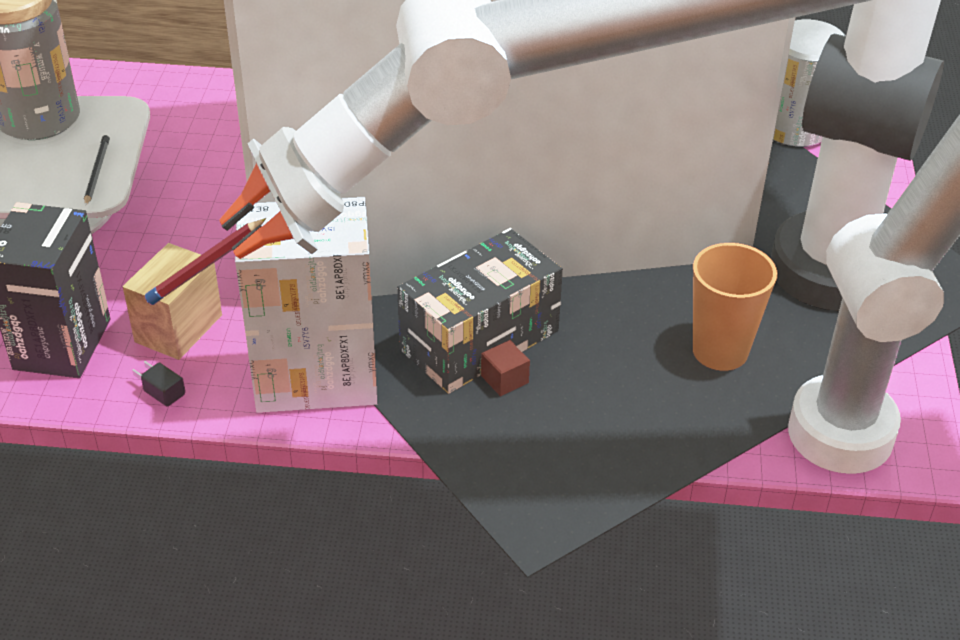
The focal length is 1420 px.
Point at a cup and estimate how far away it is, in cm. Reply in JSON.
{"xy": [726, 313], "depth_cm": 115.9}
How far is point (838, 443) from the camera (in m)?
1.11
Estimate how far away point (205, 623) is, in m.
2.09
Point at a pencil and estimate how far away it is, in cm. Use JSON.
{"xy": [200, 263], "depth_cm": 93.2}
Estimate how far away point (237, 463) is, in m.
2.32
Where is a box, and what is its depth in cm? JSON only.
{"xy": [310, 316], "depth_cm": 110.4}
